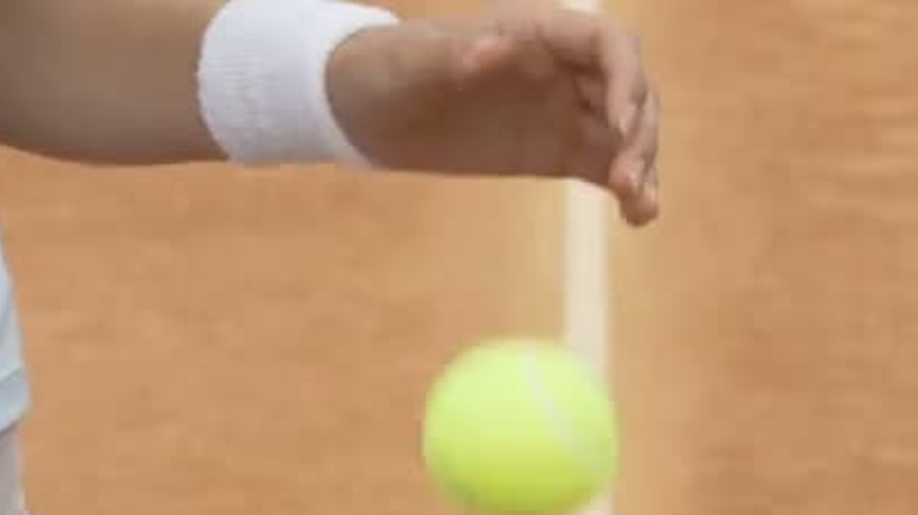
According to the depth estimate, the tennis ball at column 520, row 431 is 4 ft from the camera.
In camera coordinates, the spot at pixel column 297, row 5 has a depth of 4 ft.
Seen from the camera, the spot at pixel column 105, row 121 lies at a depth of 4 ft.
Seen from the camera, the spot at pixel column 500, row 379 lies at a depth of 4 ft.
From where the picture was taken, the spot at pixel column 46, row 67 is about 4 ft away.
